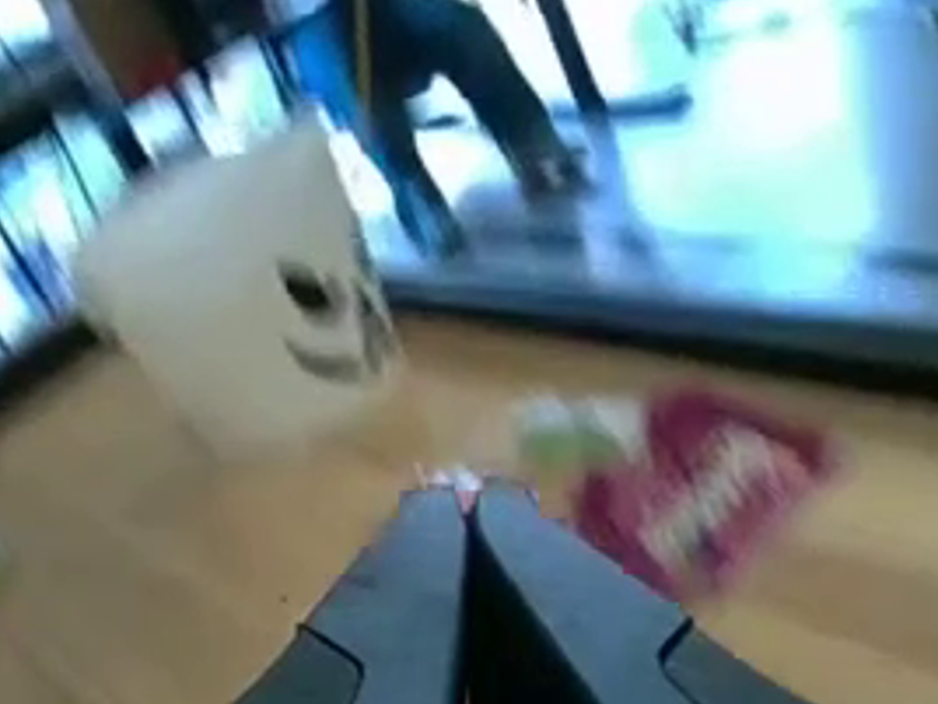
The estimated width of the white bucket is 121 millimetres.
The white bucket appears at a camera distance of 493 millimetres.
